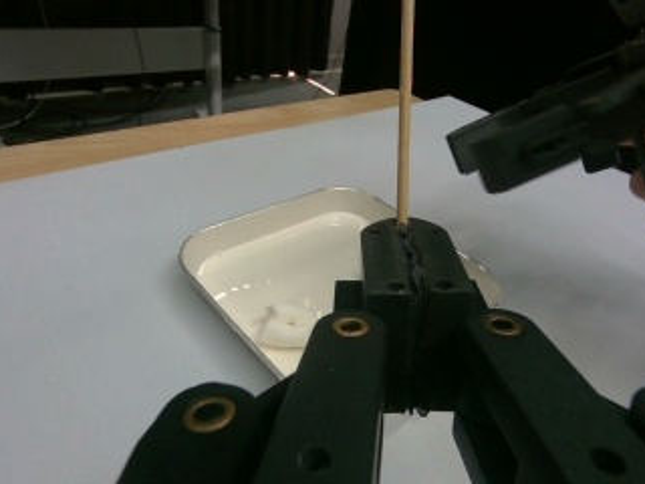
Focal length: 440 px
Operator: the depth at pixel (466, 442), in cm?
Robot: approximately 7.3 cm
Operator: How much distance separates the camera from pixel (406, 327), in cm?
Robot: approximately 7.7 cm
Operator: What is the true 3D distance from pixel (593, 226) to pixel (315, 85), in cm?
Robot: approximately 228.4 cm
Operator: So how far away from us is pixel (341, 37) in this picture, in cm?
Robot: approximately 254.2 cm
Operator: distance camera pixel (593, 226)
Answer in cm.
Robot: approximately 36.9 cm
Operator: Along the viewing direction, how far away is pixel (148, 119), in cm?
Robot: approximately 184.8 cm
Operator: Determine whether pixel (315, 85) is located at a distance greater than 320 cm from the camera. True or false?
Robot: false
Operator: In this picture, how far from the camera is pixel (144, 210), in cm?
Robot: approximately 31.2 cm
